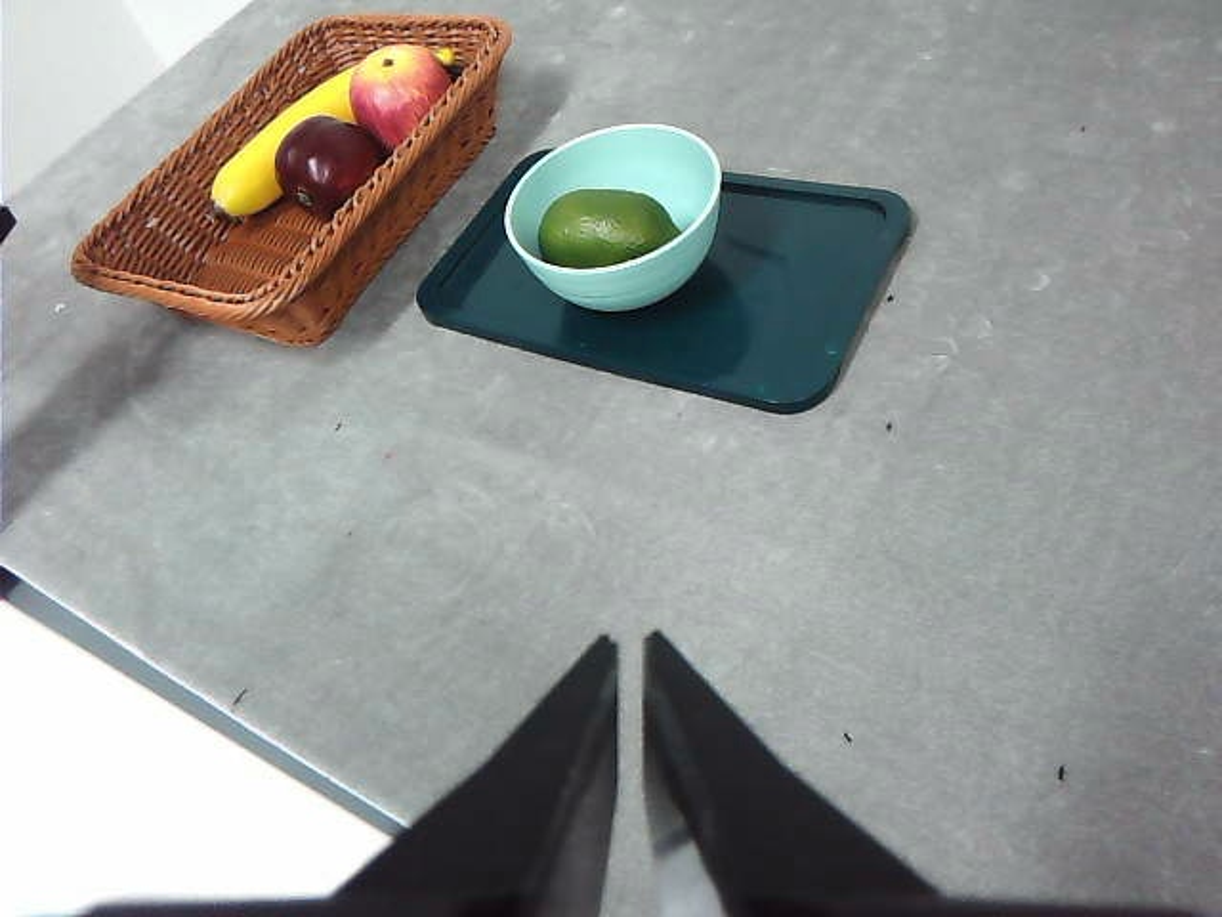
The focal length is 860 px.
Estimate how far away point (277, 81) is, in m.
0.646
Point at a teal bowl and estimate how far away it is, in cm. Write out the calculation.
Location: (659, 161)
Endpoints: (505, 217), (716, 217)
Size in the image = 716 − 505 = 211 px
Actual size ≈ 11.8 cm
Depth = focal length × actual size ÷ size in the image = 860 × 11.8 ÷ 211 = 48.1 cm
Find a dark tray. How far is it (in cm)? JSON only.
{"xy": [757, 333], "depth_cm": 45.9}
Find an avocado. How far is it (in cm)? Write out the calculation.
Location: (596, 228)
Endpoints: (541, 228), (676, 228)
Size in the image = 676 − 541 = 135 px
Actual size ≈ 7.5 cm
Depth = focal length × actual size ÷ size in the image = 860 × 7.5 ÷ 135 = 47.8 cm
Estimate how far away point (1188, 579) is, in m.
0.337
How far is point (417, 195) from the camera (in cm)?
57.1
